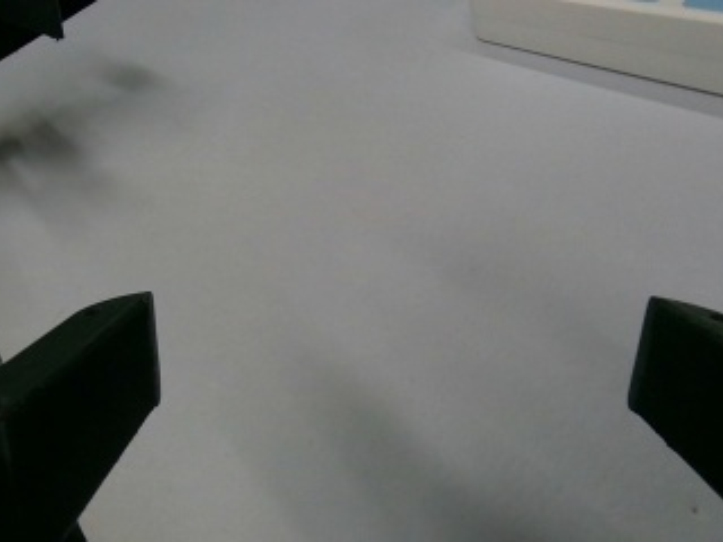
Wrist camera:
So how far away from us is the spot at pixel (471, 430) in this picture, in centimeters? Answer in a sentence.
The spot at pixel (471, 430) sits 14 centimetres from the camera.
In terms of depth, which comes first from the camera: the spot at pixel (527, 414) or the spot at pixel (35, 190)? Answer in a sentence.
Depth-wise, of the spot at pixel (527, 414) and the spot at pixel (35, 190), the nearer is the spot at pixel (527, 414).
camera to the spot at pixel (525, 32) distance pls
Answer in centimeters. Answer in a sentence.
The spot at pixel (525, 32) lies at roughly 23 centimetres from the camera.
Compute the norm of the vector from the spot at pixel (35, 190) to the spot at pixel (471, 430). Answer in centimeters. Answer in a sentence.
The vector from the spot at pixel (35, 190) to the spot at pixel (471, 430) has a length of 30 centimetres.
